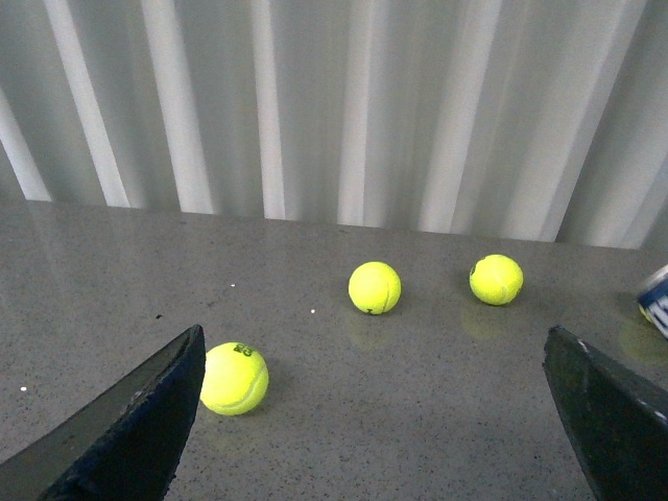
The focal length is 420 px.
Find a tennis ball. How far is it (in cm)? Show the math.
Location: (235, 383)
Edge pixels: (230, 414), (241, 343)
Span in the image = √((241 - 230)² + (414 - 343)²) = 72 px
Physical span ≈ 6.5 cm
Distance from the camera = focal length · physical span / span in the image = 420 · 6.5 / 72 = 37.9 cm
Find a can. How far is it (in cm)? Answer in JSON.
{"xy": [652, 297], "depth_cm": 54.1}
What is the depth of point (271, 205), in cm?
76.1
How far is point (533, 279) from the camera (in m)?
0.642
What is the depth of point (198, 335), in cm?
9.7
